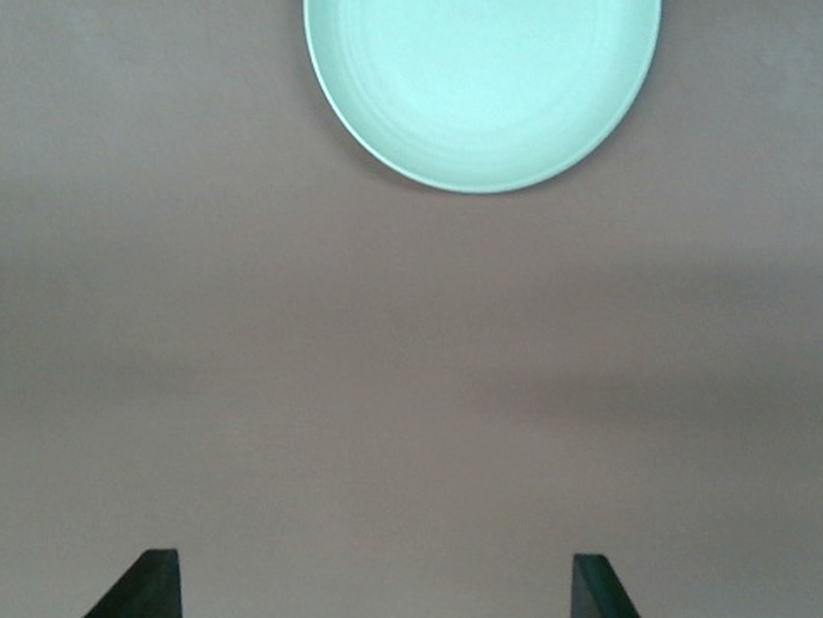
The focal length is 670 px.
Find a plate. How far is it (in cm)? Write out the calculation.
Pixel: (481, 40)
Opposite edges: (310, 51), (653, 51)
Apparent size = 653 − 310 = 343 px
Real size ≈ 22.3 cm
Distance from the camera = focal length × real size ÷ apparent size = 670 × 22.3 ÷ 343 = 43.6 cm
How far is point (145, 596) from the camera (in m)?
0.131
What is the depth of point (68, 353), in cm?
52.0
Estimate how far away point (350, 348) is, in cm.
50.9
